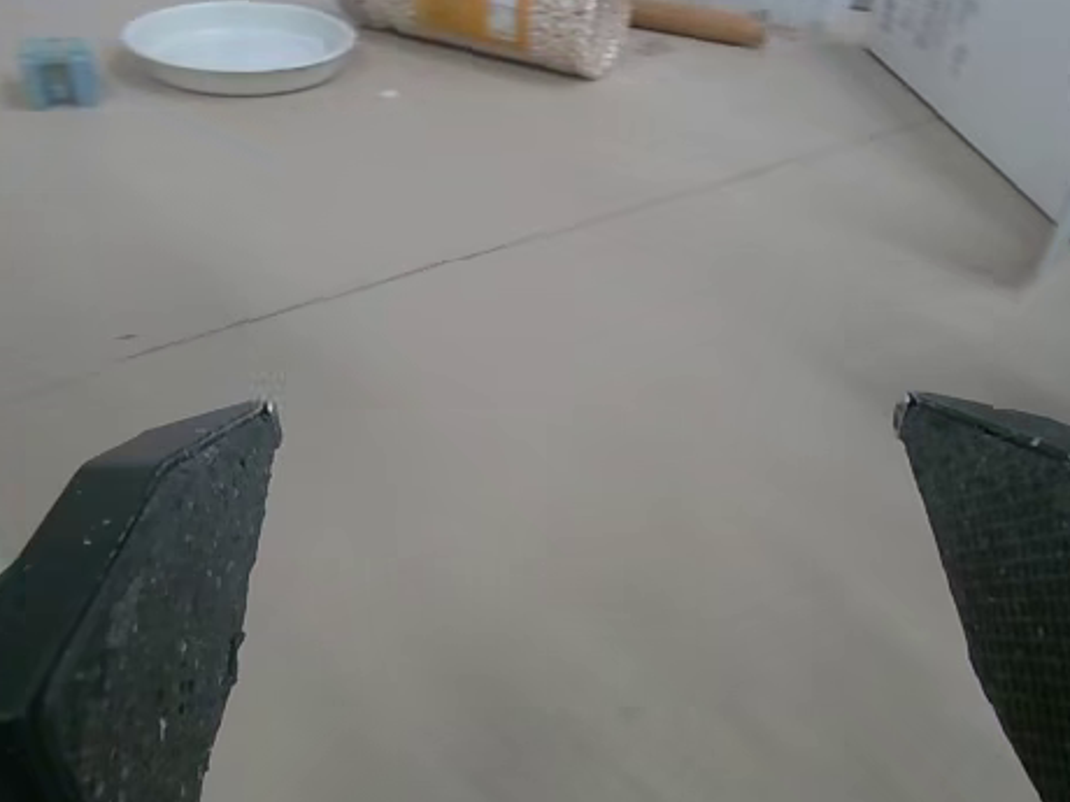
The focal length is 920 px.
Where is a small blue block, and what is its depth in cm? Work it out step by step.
Position in the image: (59, 68)
Endpoints: (57, 37), (60, 104)
Size in the image = sqrt((60 - 57)^2 + (104 - 37)^2) = 67 px
Actual size ≈ 2.9 cm
Distance = focal length * actual size / size in the image = 920 * 2.9 / 67 = 39.8 cm
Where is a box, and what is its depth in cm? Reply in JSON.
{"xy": [1015, 12], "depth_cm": 40.6}
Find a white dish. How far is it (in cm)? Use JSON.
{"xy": [280, 33], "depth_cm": 45.0}
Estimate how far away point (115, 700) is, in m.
0.06
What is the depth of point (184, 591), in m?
0.07
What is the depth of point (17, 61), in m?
0.41
